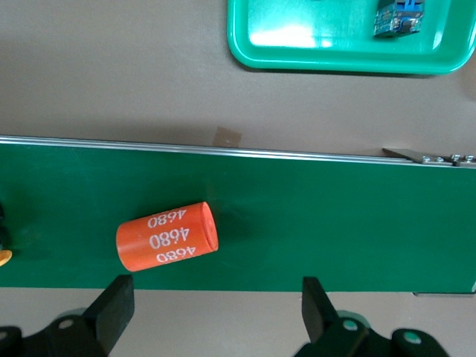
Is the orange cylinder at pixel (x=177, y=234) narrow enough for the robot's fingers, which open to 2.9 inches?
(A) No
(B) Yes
B
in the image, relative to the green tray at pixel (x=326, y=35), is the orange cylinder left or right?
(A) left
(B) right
A
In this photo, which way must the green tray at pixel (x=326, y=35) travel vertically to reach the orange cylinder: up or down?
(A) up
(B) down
B
